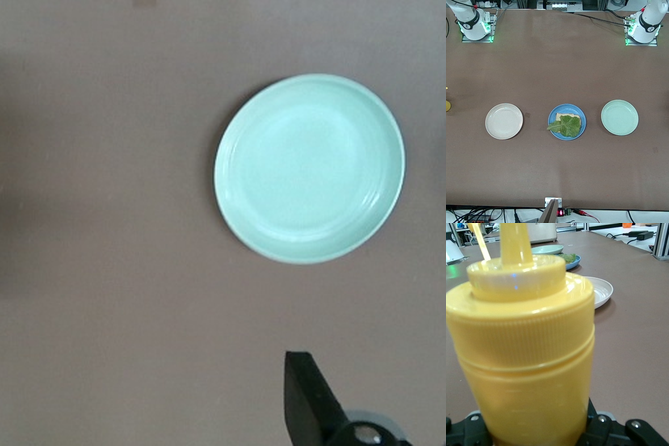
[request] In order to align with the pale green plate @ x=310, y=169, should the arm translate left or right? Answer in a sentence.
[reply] To line up with the pale green plate @ x=310, y=169, the gripper must shift right.
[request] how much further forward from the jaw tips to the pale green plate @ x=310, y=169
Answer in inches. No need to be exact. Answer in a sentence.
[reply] In the gripper's forward direction, the gap from the tips to the pale green plate @ x=310, y=169 measures 15 inches.
